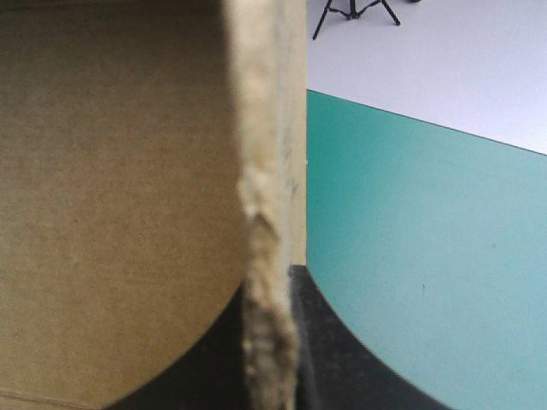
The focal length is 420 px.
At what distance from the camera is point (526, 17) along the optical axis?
5.480 feet

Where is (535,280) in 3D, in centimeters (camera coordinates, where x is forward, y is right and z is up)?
(42.7, 26.3, -9.6)

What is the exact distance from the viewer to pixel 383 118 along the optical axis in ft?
1.893

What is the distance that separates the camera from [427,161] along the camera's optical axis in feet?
1.724

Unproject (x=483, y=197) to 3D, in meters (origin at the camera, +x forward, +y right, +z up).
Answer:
(0.486, 0.241, -0.014)

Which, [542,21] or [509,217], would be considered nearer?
[509,217]

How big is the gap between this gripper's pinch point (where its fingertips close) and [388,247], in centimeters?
37.7

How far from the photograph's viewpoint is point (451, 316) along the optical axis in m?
0.424

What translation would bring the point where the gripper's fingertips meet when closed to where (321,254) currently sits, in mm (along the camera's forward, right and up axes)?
(362, 55, -48)

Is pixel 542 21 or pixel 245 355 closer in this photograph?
pixel 245 355

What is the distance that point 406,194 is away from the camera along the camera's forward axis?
507 mm

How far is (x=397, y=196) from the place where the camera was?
50.7 cm

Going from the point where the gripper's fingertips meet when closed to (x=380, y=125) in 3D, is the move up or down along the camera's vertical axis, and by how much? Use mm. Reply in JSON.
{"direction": "up", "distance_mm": 113}

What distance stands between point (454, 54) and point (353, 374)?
179.4 cm

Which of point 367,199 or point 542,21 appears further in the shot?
point 542,21

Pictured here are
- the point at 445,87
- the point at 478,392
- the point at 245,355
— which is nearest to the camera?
the point at 245,355

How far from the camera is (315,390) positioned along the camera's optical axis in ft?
0.210

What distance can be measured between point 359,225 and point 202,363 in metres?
0.439

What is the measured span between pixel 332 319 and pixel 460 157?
0.487 m

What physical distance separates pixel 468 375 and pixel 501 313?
0.070m

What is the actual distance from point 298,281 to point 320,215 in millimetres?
409

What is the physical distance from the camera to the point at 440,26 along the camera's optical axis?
173.7 cm

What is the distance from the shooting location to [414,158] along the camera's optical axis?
1.746 ft

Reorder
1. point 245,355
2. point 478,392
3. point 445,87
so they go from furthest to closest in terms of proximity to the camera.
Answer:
1. point 445,87
2. point 478,392
3. point 245,355

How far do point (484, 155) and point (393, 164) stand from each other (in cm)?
10.6

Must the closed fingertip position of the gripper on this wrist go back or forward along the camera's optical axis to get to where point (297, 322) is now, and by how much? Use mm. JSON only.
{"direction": "back", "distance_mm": 34}

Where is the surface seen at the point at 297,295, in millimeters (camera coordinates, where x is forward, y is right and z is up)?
(98, 6, -26)
